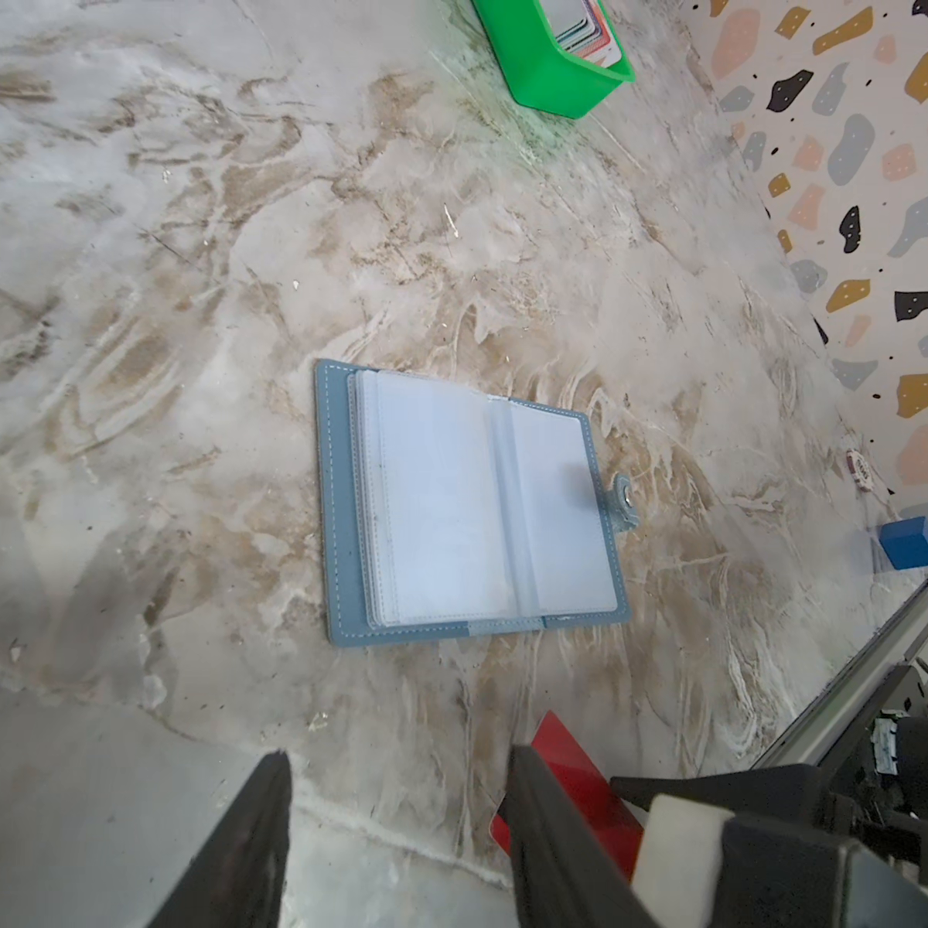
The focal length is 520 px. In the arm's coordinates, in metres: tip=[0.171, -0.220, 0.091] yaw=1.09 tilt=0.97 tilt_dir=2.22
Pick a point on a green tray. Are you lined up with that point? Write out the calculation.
Green tray: at (554, 82)
Where the gripper would land if lowered straight down: (259, 748)
Offset right in the image ≈ 0.150 m
Offset up in the image ≈ 0.359 m
Image right, in the arm's axes = (cos(yaw), sin(yaw)) = (cos(1.09), sin(1.09)) = (0.462, 0.887)
Image up, in the arm's axes = (-sin(yaw), cos(yaw)) = (-0.887, 0.462)
Move = offset right × image right + offset up × image up = 0.150 × (0.462, 0.887) + 0.359 × (-0.887, 0.462) = (-0.249, 0.299) m
Goal = tip + move = (0.171, -0.220) + (-0.249, 0.299) = (-0.078, 0.079) m
Length of the move = √((-0.249)² + 0.299²) = 0.389 m
Lined up (within 0.02 m)? 0.389 ≥ 0.02, so no
